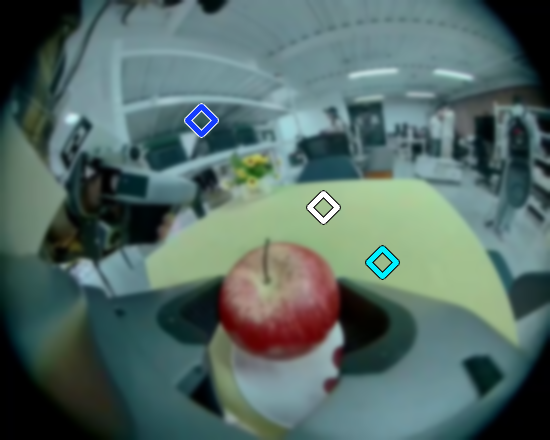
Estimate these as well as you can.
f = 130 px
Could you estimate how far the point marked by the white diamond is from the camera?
around 337 millimetres
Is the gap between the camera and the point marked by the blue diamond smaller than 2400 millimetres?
yes
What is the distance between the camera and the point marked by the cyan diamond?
around 153 millimetres
